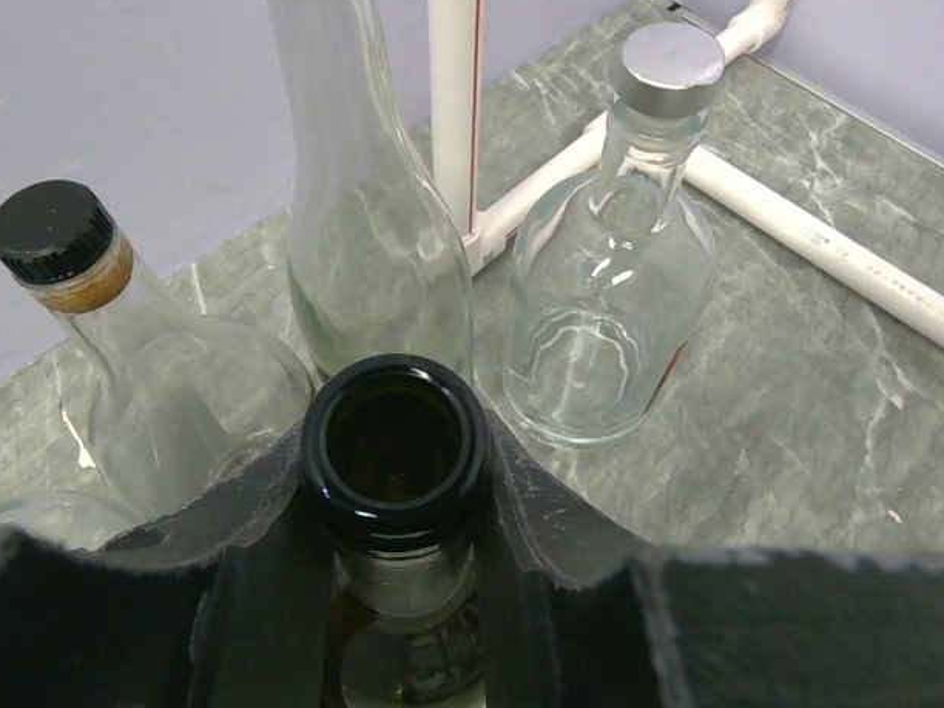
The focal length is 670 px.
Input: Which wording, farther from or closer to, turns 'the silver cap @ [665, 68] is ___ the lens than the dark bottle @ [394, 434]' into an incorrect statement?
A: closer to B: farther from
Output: A: closer to
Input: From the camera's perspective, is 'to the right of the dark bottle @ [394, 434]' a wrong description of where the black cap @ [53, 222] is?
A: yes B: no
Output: A: yes
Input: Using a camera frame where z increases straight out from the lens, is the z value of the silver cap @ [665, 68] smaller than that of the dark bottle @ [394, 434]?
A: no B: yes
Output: A: no
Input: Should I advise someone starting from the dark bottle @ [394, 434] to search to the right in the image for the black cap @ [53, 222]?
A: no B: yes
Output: A: no
